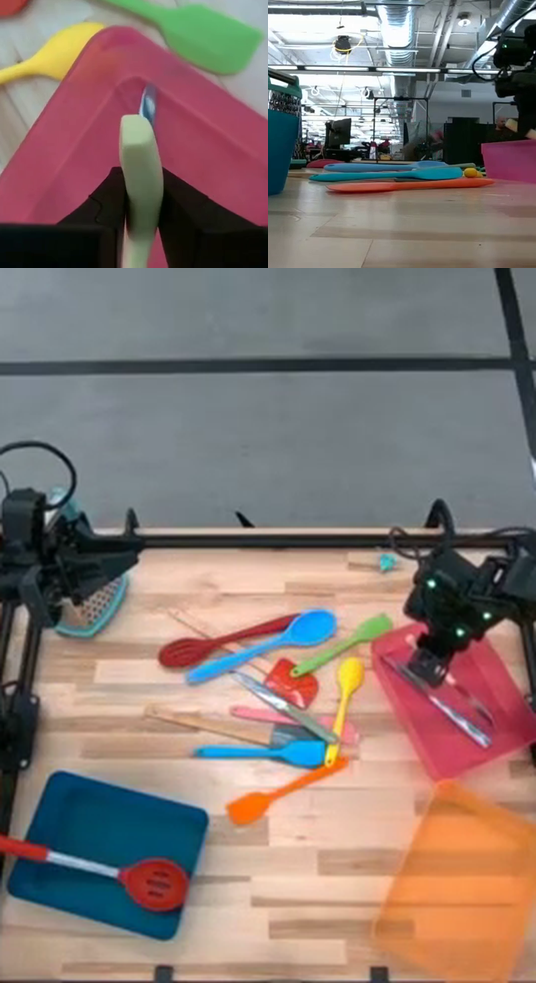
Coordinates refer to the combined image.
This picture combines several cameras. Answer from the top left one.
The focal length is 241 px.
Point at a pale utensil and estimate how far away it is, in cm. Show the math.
Pixel: (139, 161)
Edge pixels: (124, 177), (163, 176)
Size in the image = √((163 − 124)² + (177 − 176)²) = 39 px
True size ≈ 1.3 cm
Depth = focal length × true size ÷ size in the image = 241 × 1.3 ÷ 39 = 8.0 cm
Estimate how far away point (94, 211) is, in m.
0.07
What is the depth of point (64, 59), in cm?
18.4
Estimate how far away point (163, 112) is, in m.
0.18
